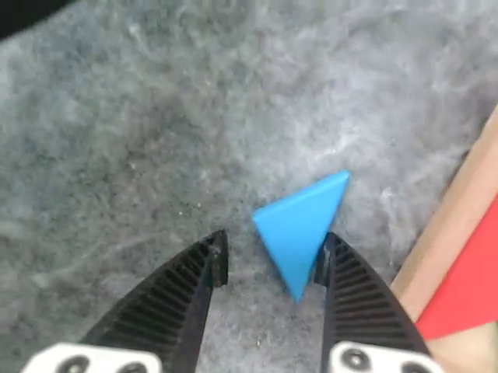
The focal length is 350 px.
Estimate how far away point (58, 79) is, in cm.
12.2
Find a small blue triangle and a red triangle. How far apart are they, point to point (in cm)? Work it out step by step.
Small blue triangle: at (292, 225), depth ≈ 12.3 cm
Red triangle: at (464, 303), depth ≈ 12.6 cm
Offset in the image plane ≈ 6.7 cm
Depth offset = 12.6 - 12.3 = 0.3 cm
Distance = √(offset in the image plane² + depth offset²) = √(6.7² + 0.3²) = 6.7 cm
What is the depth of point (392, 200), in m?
0.12
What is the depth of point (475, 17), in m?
0.11
